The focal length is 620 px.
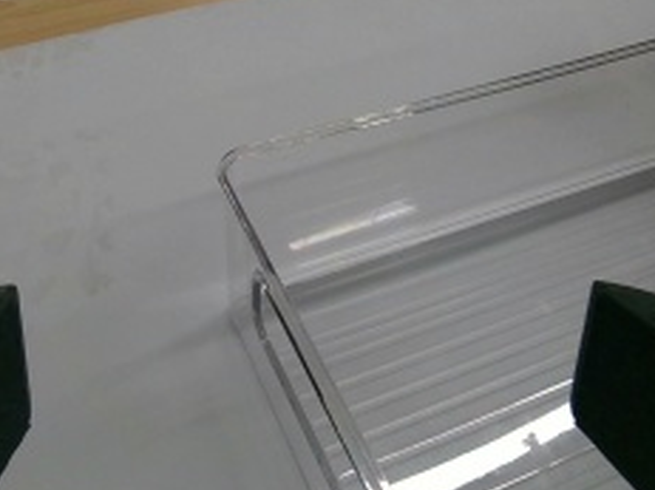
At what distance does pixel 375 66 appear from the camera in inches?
13.90

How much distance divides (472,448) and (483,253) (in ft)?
0.291

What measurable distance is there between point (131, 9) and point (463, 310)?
28.9 centimetres

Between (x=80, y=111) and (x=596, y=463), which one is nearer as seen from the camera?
(x=596, y=463)

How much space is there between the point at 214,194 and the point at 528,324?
0.144 meters

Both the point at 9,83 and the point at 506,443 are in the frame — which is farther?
the point at 9,83

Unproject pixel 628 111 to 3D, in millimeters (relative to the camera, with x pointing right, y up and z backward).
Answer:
(153, 68, -347)

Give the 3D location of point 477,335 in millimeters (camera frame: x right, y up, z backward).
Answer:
(57, -35, -247)

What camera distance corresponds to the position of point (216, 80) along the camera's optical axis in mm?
334

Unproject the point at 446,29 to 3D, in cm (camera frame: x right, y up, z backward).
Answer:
(6.8, 12.7, -38.3)

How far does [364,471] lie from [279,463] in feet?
0.250

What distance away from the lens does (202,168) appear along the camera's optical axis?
0.291m

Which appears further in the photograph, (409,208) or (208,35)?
(208,35)

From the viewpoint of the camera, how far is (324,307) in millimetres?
247

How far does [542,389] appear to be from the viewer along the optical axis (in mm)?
236

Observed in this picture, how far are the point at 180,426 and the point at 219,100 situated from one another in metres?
0.180

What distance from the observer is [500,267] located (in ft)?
0.887

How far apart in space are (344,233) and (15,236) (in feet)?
0.472

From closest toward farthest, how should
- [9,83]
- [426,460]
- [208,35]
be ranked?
[426,460] < [9,83] < [208,35]

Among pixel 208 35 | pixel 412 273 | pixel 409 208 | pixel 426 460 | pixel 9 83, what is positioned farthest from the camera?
pixel 208 35

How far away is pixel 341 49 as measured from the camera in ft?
1.184

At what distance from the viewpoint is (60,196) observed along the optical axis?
0.886 feet

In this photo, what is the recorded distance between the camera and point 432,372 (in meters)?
0.234
